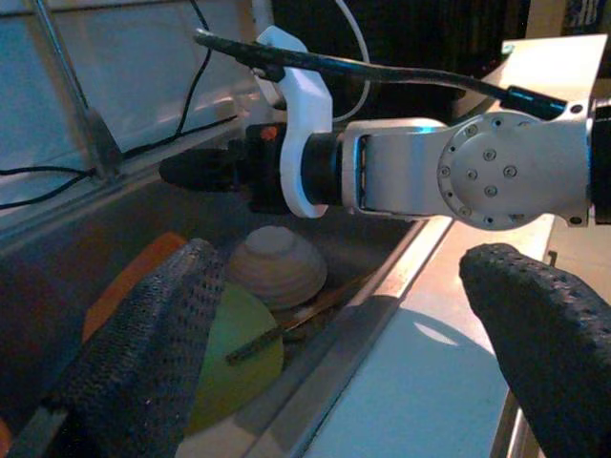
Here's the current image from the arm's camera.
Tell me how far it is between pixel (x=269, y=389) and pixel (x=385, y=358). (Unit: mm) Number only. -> 69
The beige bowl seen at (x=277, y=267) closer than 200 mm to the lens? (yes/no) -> No.
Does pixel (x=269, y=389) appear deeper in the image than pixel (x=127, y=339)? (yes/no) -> Yes.
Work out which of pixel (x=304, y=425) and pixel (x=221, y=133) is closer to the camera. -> pixel (x=304, y=425)
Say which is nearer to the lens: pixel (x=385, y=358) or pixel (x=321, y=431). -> pixel (x=321, y=431)
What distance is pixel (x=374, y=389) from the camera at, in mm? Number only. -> 209
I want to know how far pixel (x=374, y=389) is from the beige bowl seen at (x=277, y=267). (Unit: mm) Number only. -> 336
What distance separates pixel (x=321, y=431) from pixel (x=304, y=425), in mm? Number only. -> 9
